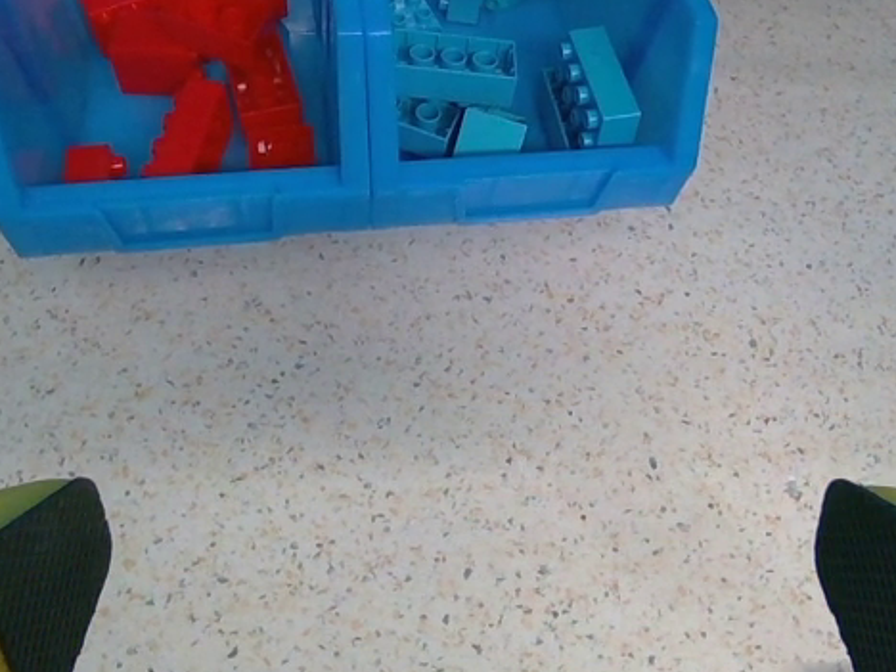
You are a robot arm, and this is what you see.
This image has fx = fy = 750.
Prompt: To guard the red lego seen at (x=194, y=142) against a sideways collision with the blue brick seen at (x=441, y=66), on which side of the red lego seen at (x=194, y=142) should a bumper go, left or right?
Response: right

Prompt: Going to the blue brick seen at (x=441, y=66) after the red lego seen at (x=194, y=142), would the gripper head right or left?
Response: right

